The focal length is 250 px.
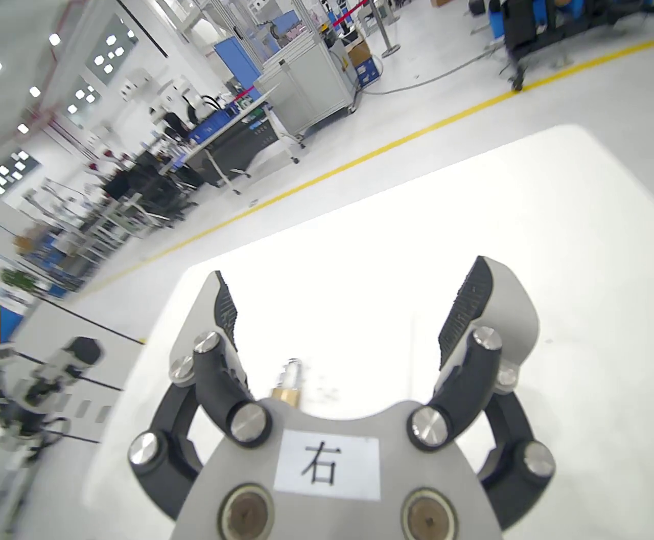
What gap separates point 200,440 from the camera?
1.167 ft

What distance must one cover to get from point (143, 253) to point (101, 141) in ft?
10.322

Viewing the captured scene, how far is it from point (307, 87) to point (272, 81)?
0.434m

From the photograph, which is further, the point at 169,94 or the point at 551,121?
the point at 169,94

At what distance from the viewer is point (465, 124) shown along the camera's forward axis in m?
1.648

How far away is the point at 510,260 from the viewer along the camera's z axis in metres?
0.272

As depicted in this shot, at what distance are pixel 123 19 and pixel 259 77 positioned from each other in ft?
11.960

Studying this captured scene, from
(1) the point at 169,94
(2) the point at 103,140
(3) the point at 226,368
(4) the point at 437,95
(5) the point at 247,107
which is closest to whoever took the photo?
(3) the point at 226,368

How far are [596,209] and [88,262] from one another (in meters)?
6.872

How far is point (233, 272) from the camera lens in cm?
59.7

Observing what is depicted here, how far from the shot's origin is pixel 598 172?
27.4 cm

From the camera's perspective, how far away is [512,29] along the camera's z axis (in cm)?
146.0

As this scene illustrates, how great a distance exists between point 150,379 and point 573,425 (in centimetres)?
70.9

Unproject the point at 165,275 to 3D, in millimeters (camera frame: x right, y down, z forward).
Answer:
(-2151, 218, 3047)

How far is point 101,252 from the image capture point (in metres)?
4.766

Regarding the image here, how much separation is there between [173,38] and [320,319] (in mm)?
6099

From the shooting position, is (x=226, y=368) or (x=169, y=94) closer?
(x=226, y=368)

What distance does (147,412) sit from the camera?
466mm

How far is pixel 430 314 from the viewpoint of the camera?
0.285m

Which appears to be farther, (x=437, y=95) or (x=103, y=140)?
(x=103, y=140)

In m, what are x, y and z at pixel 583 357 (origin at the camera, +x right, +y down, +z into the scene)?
(0.209, 0.083, 0.196)

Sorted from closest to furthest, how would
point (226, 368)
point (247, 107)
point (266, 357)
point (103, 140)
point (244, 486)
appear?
point (244, 486)
point (226, 368)
point (266, 357)
point (247, 107)
point (103, 140)

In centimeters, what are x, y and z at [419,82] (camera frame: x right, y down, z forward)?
(86.4, -178.6, 244.2)
